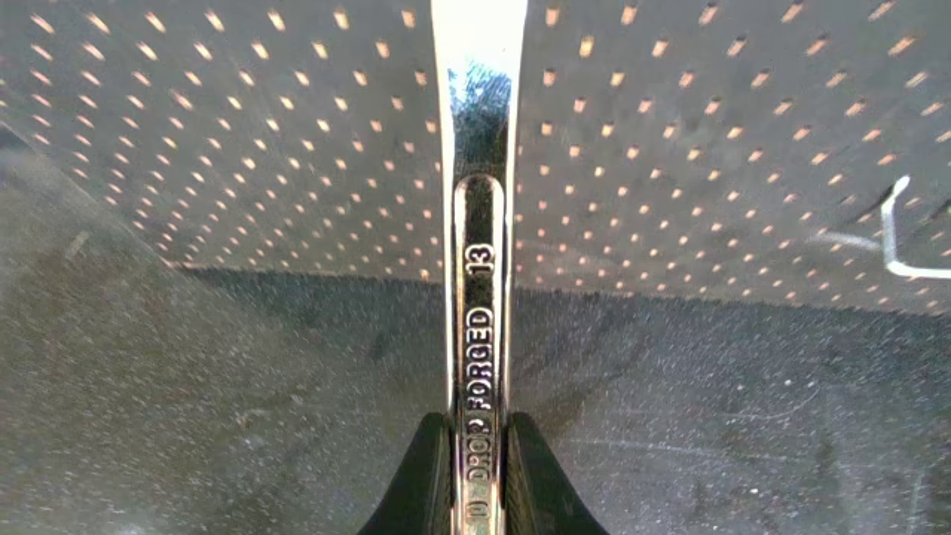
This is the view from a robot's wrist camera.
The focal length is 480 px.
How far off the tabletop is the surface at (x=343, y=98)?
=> Its height is 0.158 m.
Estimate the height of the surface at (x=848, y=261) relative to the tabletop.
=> It's 0.051 m up.
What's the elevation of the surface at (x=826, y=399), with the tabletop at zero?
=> It's 0.000 m up.
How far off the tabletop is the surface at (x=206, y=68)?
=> Its height is 0.174 m.
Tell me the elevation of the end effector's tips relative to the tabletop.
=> The tips are 0.203 m up.
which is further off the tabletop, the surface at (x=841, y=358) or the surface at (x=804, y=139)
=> It's the surface at (x=804, y=139).
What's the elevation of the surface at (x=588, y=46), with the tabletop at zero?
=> It's 0.182 m up.
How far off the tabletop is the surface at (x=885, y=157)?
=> It's 0.129 m up.
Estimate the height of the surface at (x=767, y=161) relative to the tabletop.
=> It's 0.127 m up.
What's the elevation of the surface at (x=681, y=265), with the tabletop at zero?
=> Its height is 0.038 m.
